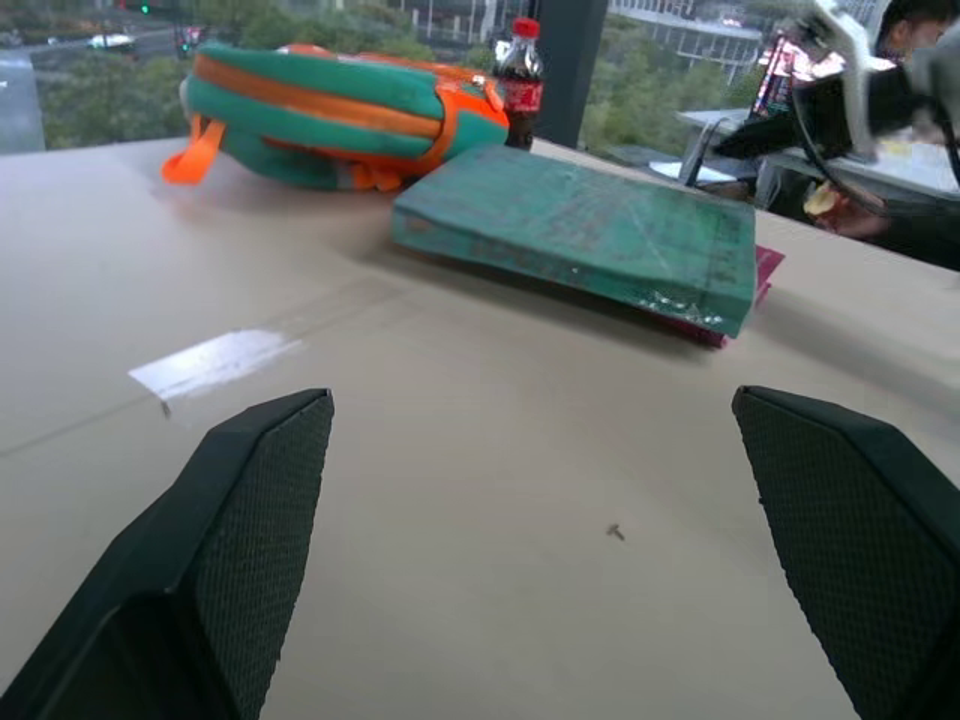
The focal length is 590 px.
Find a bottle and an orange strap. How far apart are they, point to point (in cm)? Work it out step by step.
Bottle: pixel (518, 71), depth ≈ 61.0 cm
Orange strap: pixel (188, 165), depth ≈ 44.9 cm
Gap across the image ≈ 30.6 cm
Depth gap = 61.0 - 44.9 = 16.1 cm
Distance = sqrt(gap across the image^2 + depth gap^2) = sqrt(30.6^2 + 16.1^2) = 34.6 cm
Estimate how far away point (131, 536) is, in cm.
6.1
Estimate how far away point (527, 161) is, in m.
0.48
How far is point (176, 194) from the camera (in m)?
0.46
